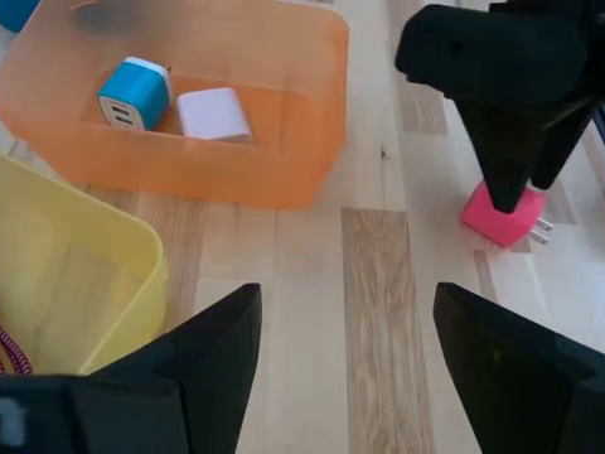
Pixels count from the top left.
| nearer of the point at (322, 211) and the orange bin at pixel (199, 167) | orange bin at pixel (199, 167) |
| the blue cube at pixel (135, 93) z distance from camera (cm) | 25.8 |
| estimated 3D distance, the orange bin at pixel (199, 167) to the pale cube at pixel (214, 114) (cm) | 5.4 |
